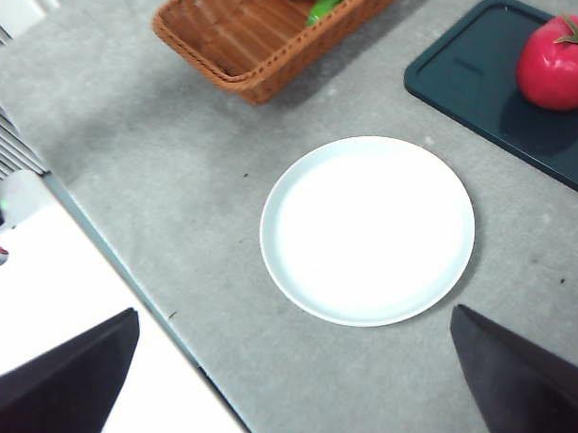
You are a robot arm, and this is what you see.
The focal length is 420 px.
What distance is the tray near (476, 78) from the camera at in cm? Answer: The camera depth at the tray near (476, 78) is 43.3 cm.
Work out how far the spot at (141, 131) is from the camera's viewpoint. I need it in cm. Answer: Measured from the camera, the spot at (141, 131) is 51.7 cm away.
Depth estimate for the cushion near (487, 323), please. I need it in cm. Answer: The camera can't see the cushion from here.
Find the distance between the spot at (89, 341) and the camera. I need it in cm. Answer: The distance from the camera to the spot at (89, 341) is 10.0 cm.
